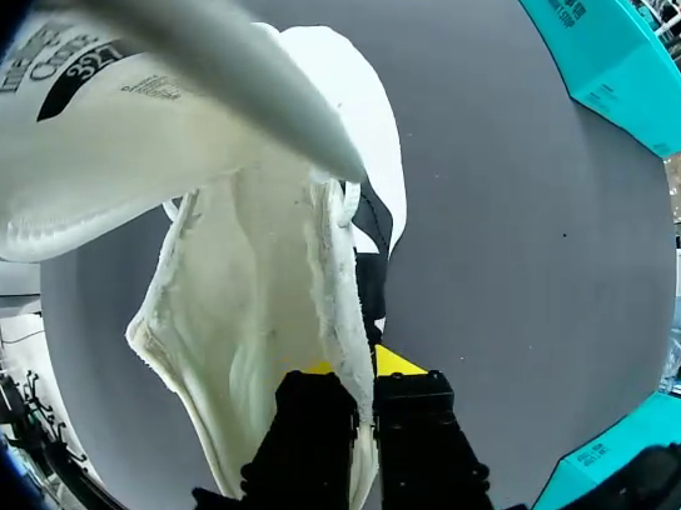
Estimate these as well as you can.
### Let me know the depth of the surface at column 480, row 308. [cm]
16.0 cm, roughly.

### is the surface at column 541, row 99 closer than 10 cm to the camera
No.

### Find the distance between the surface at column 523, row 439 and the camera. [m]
Estimated at 0.152 m.

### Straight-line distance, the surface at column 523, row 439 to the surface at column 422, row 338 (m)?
Roughly 0.161 m.

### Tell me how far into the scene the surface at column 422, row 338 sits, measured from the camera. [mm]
Roughly 160 mm.

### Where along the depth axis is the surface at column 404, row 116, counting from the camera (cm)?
Approximately 16.7 cm.

